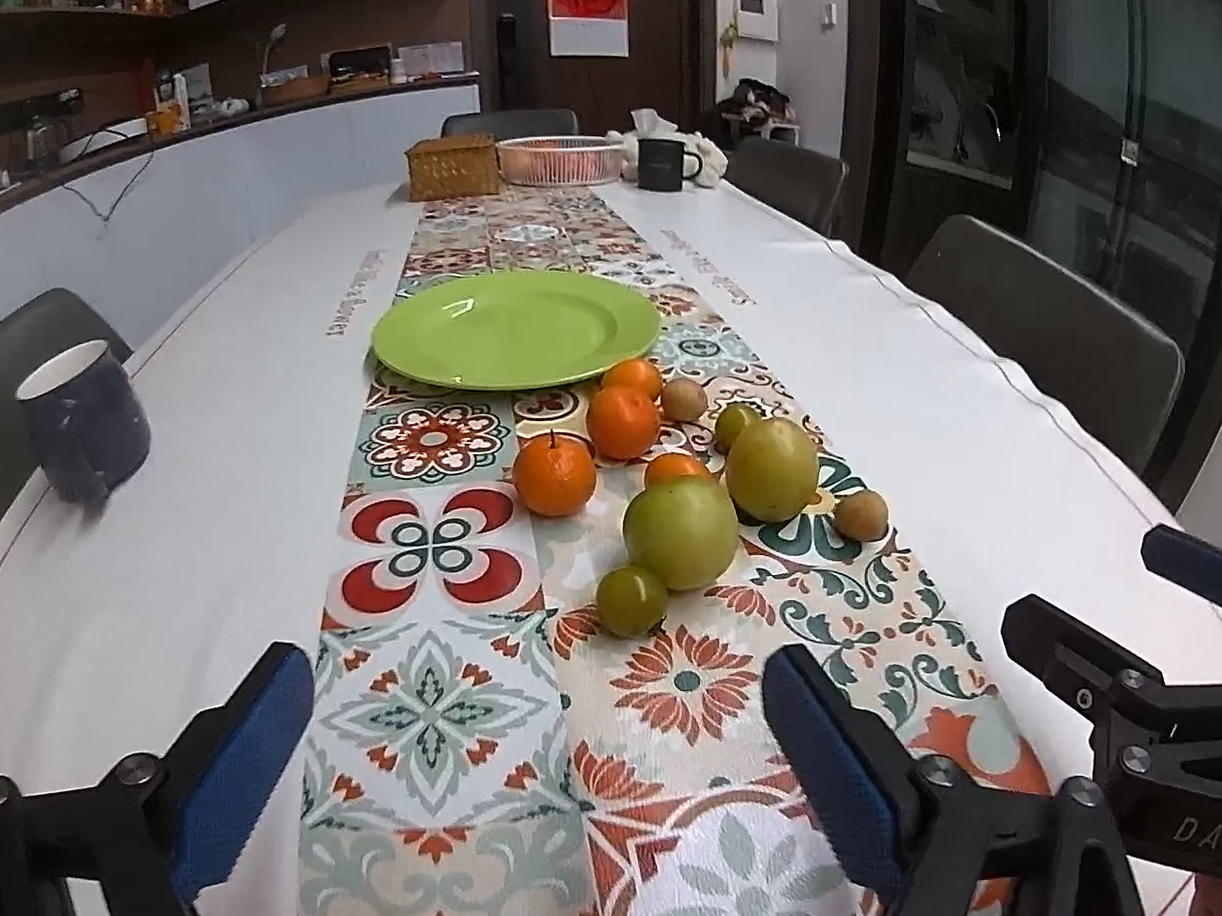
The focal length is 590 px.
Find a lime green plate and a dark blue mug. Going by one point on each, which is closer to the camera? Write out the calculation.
Lime green plate: at (520, 328), depth ≈ 45.5 cm
Dark blue mug: at (86, 422), depth ≈ 29.1 cm
Comparison: 29.1 < 45.5
Closer to the camera: dark blue mug
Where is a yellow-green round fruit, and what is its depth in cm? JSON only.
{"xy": [773, 461], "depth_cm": 25.8}
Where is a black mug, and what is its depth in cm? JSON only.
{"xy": [663, 160], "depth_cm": 90.2}
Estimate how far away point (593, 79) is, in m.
2.037
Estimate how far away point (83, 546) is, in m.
0.282
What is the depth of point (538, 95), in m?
2.064
